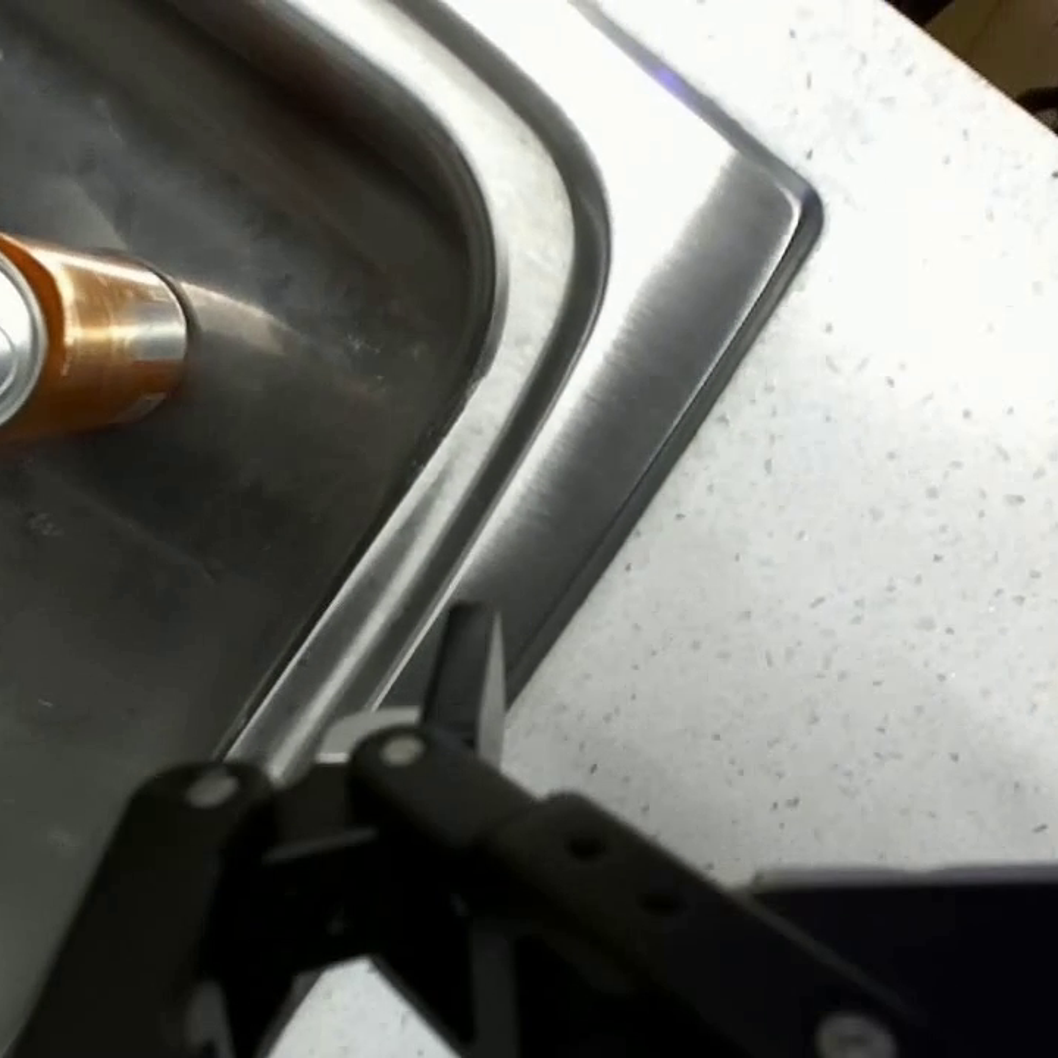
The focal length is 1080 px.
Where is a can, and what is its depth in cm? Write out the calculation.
Location: (8, 340)
Edges: (7, 235), (7, 438)
Size in the image = 438 - 235 = 203 px
True size ≈ 5.1 cm
Distance from the camera = focal length * true size / size in the image = 1080 * 5.1 / 203 = 27.1 cm
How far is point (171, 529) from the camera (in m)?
0.38
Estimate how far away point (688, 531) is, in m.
0.27
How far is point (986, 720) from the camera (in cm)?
27.6
